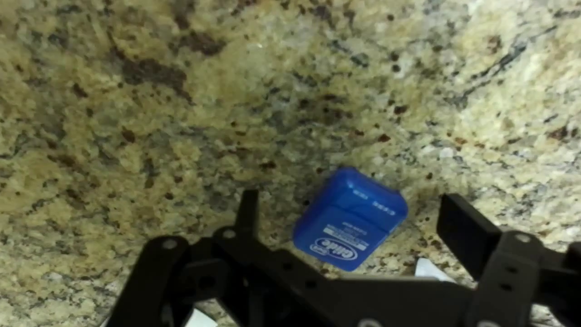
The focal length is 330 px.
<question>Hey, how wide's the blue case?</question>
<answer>4 centimeters</answer>
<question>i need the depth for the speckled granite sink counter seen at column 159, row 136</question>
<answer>16 centimeters</answer>
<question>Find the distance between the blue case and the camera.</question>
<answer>16 centimeters</answer>
